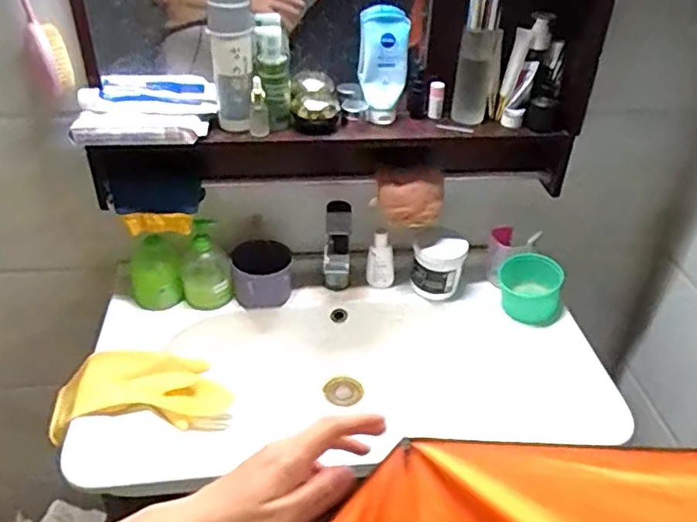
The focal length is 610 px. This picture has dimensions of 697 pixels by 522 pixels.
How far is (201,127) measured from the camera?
932 millimetres

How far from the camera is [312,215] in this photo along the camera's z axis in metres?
1.10

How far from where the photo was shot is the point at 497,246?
3.769ft

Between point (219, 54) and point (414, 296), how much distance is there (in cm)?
53.4

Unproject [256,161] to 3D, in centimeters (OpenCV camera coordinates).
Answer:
(-14.8, -16.0, 98.7)

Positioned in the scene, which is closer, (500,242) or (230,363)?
(230,363)

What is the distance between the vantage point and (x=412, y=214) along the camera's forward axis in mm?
1042

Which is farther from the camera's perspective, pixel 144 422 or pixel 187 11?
pixel 187 11

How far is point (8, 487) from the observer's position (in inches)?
50.39

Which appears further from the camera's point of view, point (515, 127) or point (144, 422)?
point (515, 127)

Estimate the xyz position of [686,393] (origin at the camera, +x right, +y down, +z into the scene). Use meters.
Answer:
(0.619, 0.243, 1.120)

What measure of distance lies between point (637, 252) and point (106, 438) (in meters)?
1.01

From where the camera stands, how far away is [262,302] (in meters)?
1.07

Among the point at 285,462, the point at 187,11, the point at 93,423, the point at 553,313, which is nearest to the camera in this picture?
the point at 285,462

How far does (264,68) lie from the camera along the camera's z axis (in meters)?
0.93

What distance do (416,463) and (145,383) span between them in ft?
1.75

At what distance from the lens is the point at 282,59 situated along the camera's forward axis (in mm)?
946

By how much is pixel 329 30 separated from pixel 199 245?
415mm

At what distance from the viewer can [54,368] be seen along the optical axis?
116.2 centimetres

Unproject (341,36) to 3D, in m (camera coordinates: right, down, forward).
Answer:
(-0.011, -0.378, 1.031)

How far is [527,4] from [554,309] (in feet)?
1.66

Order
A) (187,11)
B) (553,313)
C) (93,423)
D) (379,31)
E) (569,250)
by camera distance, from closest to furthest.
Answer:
1. (93,423)
2. (379,31)
3. (553,313)
4. (569,250)
5. (187,11)

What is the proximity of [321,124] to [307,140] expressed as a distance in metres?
0.03
